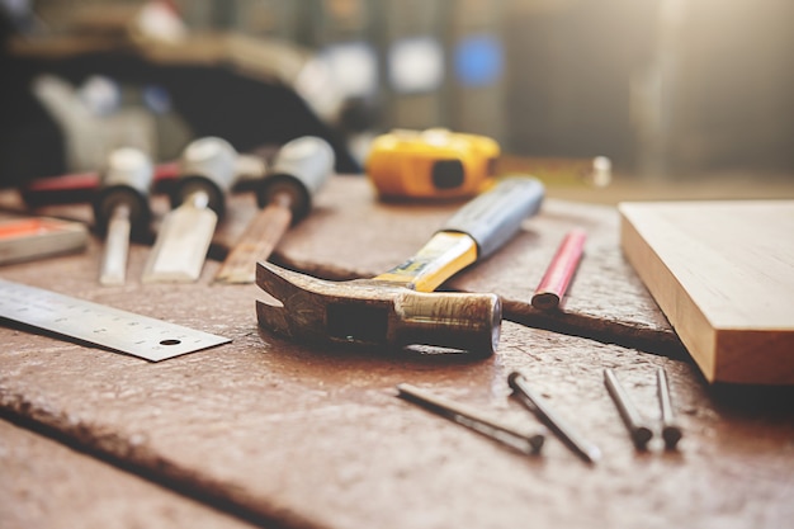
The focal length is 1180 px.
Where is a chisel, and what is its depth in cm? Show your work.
Pixel: (279, 204)
Edge pixels: (230, 282), (321, 138)
Size in pixels = √((321 - 230)² + (282 - 138)²) = 170 px
True size ≈ 13.4 cm
Distance from the camera = focal length × true size / size in pixels = 1180 × 13.4 / 170 = 93.0 cm
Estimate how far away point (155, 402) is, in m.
0.558
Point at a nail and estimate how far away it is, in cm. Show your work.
Pixel: (473, 420)
Edge pixels: (397, 388), (542, 447)
Size in pixels = √((542 - 397)² + (447 - 388)²) = 157 px
True size ≈ 7.0 cm
Distance from the camera = focal length × true size / size in pixels = 1180 × 7.0 / 157 = 52.6 cm
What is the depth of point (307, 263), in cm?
80.4
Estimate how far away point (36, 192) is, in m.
1.041
